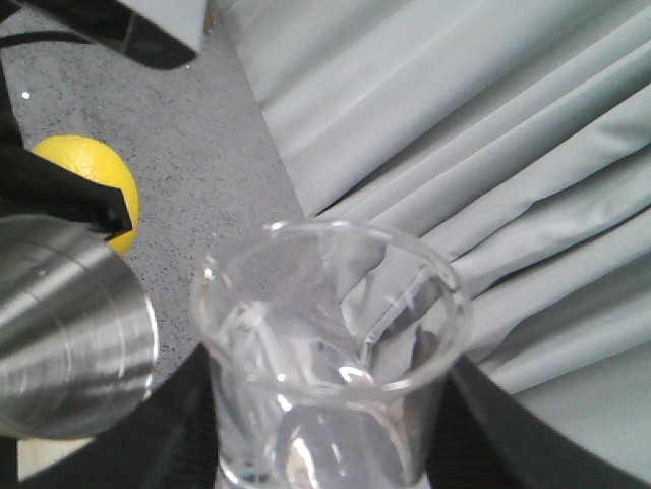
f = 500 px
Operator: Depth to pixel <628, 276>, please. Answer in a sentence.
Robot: I'd estimate 48.0 cm.
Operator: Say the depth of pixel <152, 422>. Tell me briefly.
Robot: Looks like 7.7 cm.
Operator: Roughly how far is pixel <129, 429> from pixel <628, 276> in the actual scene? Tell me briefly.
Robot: Straight line: 51.3 cm.
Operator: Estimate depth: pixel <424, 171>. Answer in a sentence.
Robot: That's 58.2 cm.
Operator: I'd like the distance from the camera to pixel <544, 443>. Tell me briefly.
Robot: Depth: 7.1 cm.
